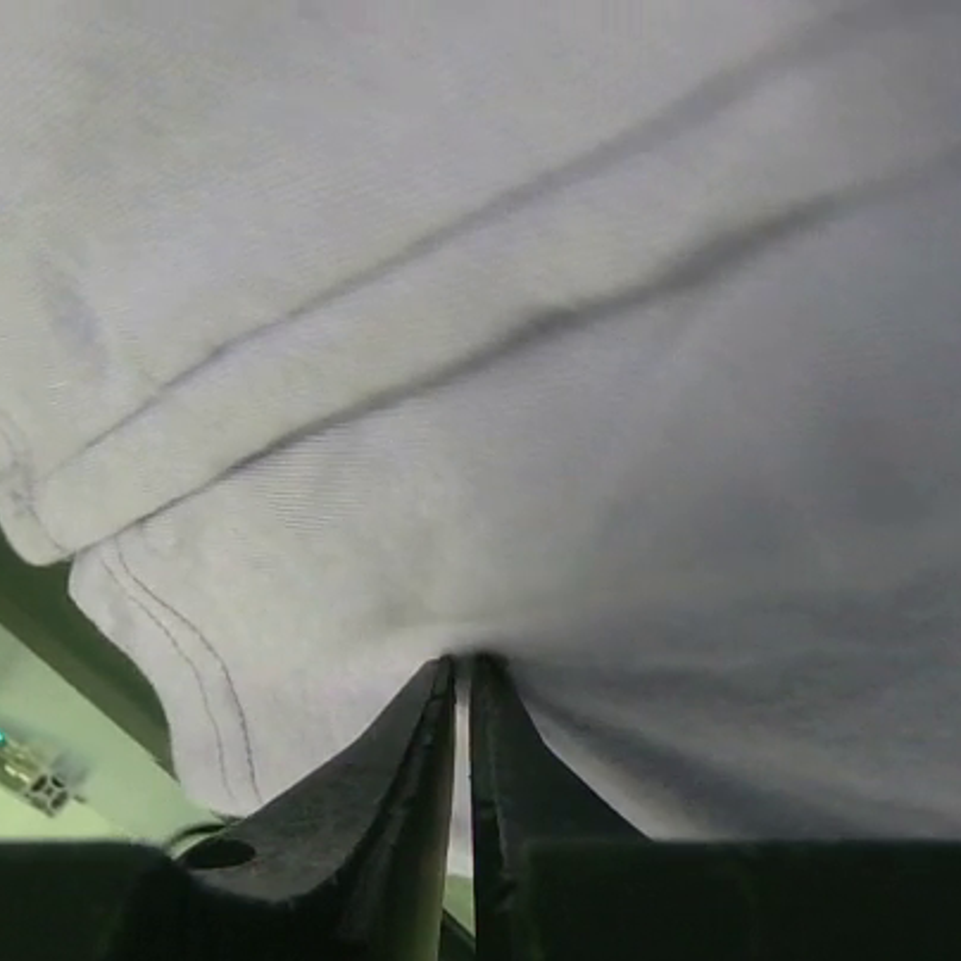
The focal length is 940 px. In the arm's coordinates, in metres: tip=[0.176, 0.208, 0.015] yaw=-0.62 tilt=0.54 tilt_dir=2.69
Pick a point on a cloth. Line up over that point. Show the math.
Cloth: pixel (748, 367)
Going straight down, the gripper lands at: (487, 645)
Offset right in the image ≈ 0.027 m
Offset up in the image ≈ 0.069 m
Image right, in the arm's axes = (cos(yaw), sin(yaw)) = (cos(-0.62), sin(-0.62)) = (0.814, -0.581)
Image up, in the arm's axes = (-sin(yaw), cos(yaw)) = (0.581, 0.814)
Move = offset right × image right + offset up × image up = 0.027 × (0.814, -0.581) + 0.069 × (0.581, 0.814) = (0.062, 0.040) m
Target = tip + move = (0.176, 0.208) + (0.062, 0.040) = (0.238, 0.248) m
Distance to move = √(0.062² + 0.040²) = 0.074 m
Lined up before the move (within 0.02 m)? 0.074 ≥ 0.02, so no
